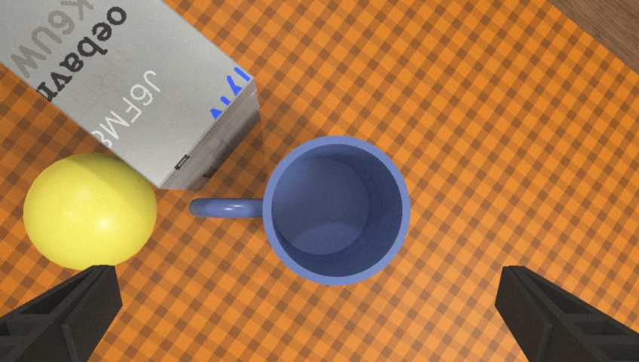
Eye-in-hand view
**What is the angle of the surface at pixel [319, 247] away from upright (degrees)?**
approximately 90°

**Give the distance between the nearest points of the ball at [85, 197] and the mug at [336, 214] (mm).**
approximately 22 mm

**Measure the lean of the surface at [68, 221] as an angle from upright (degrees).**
approximately 81°

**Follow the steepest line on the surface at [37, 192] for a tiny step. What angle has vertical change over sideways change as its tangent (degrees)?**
approximately 38°

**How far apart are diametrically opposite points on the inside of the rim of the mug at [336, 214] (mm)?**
approximately 67 mm

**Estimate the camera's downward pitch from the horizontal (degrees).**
approximately 83°

